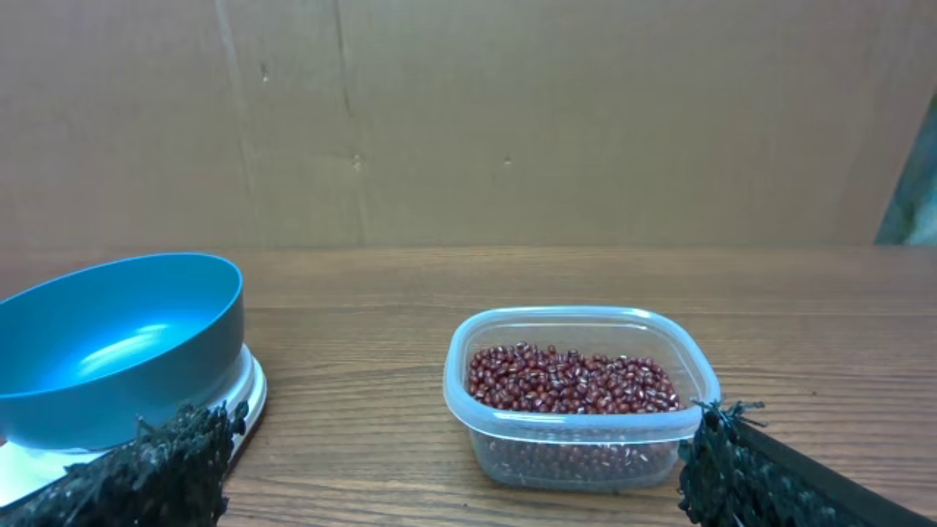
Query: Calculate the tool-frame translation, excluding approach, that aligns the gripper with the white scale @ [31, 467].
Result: 26.3 centimetres to the left, 16.1 centimetres down.
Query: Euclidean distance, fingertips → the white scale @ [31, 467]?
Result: 33.6 centimetres.
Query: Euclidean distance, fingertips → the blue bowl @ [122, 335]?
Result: 38.9 centimetres.
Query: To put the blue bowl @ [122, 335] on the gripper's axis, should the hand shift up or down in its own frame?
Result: Down.
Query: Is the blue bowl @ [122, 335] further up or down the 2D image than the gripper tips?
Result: Up.
